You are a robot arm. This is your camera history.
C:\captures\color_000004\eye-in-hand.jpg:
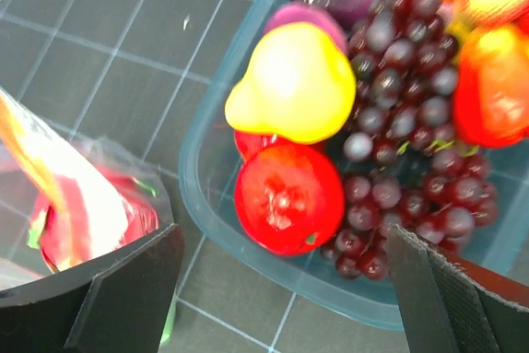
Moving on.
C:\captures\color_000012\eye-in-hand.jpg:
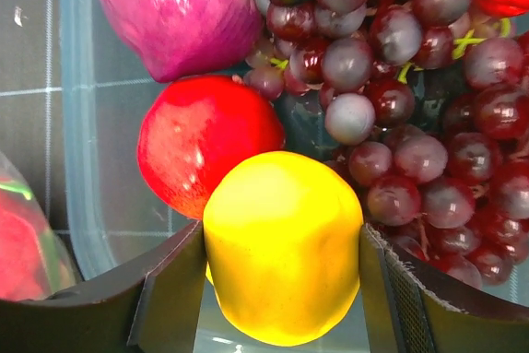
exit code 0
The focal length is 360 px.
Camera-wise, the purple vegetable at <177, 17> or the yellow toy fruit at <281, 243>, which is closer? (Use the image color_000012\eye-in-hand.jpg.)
It looks like the yellow toy fruit is nearer.
